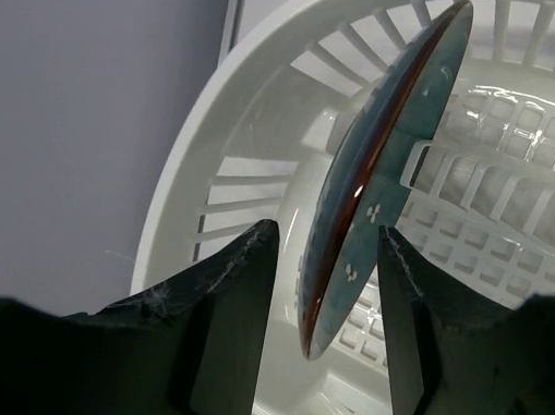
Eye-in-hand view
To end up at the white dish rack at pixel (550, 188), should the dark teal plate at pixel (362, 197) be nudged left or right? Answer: right
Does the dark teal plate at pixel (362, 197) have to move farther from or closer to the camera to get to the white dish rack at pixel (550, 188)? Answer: farther
